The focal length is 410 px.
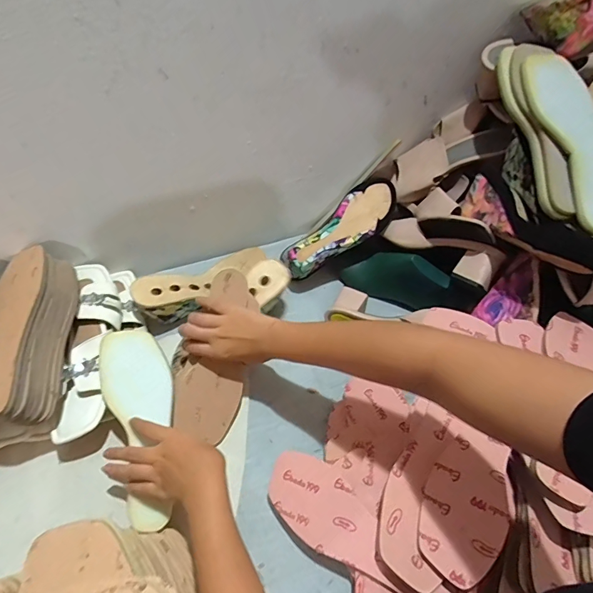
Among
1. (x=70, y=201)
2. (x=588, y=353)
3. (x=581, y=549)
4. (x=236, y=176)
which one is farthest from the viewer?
(x=236, y=176)

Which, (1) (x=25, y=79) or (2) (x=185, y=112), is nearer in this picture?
(1) (x=25, y=79)

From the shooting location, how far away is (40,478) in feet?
1.736

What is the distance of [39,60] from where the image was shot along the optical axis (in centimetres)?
42.5

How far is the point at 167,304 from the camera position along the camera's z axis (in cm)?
61.0

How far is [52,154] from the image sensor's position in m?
0.491

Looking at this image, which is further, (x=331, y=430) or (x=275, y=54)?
(x=331, y=430)

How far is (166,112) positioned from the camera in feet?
1.667

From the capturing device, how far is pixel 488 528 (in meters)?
0.420

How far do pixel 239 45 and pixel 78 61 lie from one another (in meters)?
0.178

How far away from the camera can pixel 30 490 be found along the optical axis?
524mm

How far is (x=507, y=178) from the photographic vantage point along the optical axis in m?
0.604

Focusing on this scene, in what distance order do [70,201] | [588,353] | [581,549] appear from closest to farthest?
[581,549]
[588,353]
[70,201]

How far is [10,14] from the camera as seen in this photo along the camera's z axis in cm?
38.9

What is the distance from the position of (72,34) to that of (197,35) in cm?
12.7

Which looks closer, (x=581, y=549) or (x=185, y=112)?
(x=581, y=549)

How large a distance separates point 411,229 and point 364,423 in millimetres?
311

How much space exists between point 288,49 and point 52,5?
254 mm

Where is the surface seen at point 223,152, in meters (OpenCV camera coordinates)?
(-0.106, -0.207, 0.583)

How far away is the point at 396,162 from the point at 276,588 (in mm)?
645

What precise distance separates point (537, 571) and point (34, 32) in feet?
2.460

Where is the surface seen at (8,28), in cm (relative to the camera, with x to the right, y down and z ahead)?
(-28.2, -26.2, 39.6)

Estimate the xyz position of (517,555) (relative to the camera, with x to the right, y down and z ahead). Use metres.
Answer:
(0.235, 0.275, 0.431)
